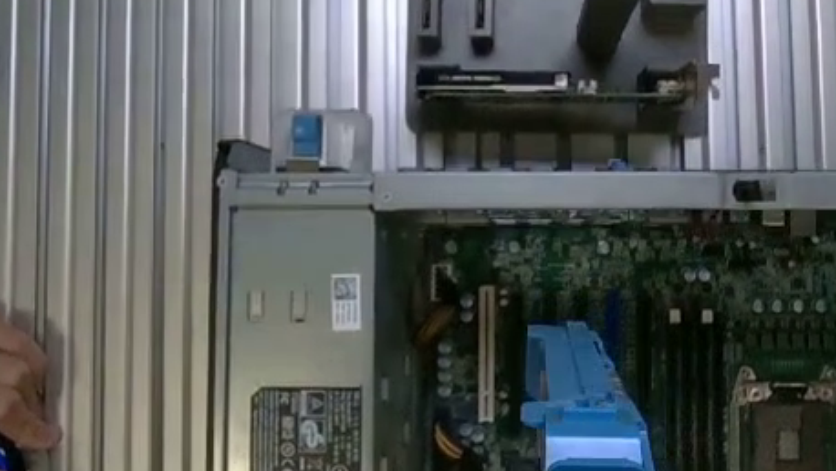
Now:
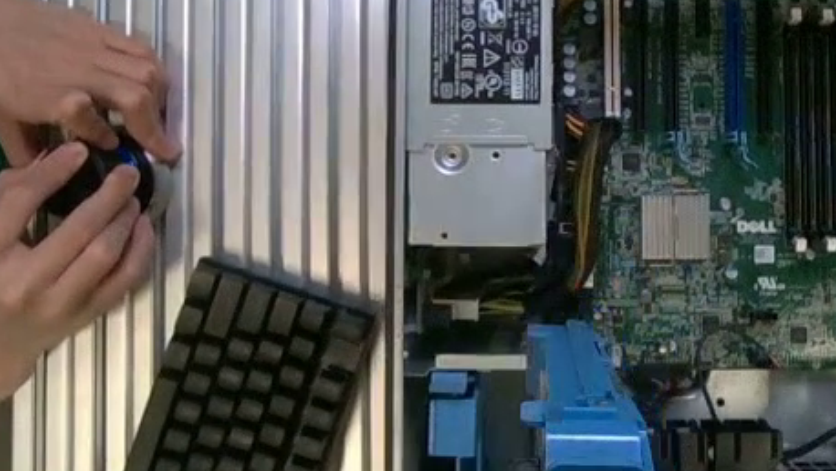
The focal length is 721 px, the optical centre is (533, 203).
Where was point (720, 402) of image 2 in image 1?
out of view
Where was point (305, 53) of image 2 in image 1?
[185, 336]
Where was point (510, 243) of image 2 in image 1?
out of view
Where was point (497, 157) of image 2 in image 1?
out of view
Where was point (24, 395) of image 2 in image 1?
out of view
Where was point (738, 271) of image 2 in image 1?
out of view
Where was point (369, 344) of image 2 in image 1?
out of view
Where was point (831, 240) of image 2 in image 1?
out of view
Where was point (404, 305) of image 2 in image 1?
out of view
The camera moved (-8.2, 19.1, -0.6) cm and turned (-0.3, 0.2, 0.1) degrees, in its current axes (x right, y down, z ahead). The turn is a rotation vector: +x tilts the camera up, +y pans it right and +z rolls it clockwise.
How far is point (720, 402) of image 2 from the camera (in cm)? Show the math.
In image 1: out of view, so can't triangulate
Estimated depth ≈ 47.0 cm
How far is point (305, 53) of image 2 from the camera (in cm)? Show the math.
In image 1: (185, 336)
Lens distortion: small
With the camera's turn undone = (185, 336) rotated by (0.3, -0.2, -0.1) degrees = (182, 333)
Shift in y = 333 - 53 = 280 px
Pixels from centre = 333 - 203 = 130 px
Depth = (focal length * move down - pixels from centre * move ahead) / shift = (721 * 19.1 - 130 * (-0.6)) / 280 = (13771.1 - (-78)) / 280 = 13849.1 / 280 = 49.5 cm
